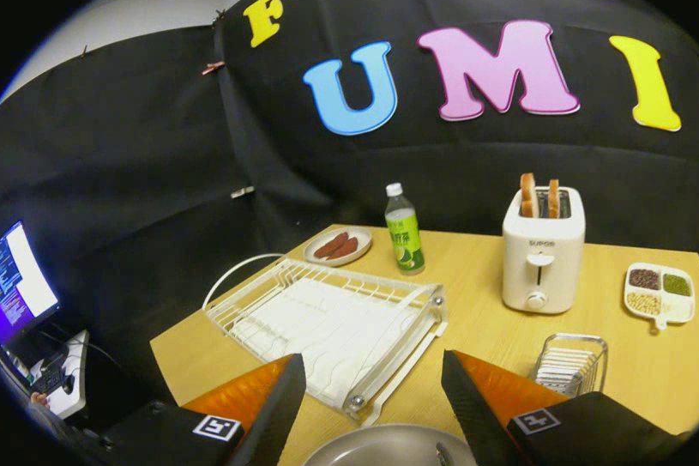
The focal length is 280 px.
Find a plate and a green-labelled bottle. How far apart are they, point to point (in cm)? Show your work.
Plate: at (361, 233), depth ≈ 78.5 cm
Green-labelled bottle: at (399, 207), depth ≈ 51.5 cm
Gap across the image ≈ 9.2 cm
Depth gap = 78.5 − 51.5 = 27.0 cm
Total distance = √(gap across the image² + depth gap²) = √(9.2² + 27.0²) = 28.5 cm
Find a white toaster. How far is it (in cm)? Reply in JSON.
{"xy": [544, 241], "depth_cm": 32.3}
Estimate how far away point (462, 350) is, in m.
0.362
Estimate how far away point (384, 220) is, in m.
0.869
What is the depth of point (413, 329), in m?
0.344
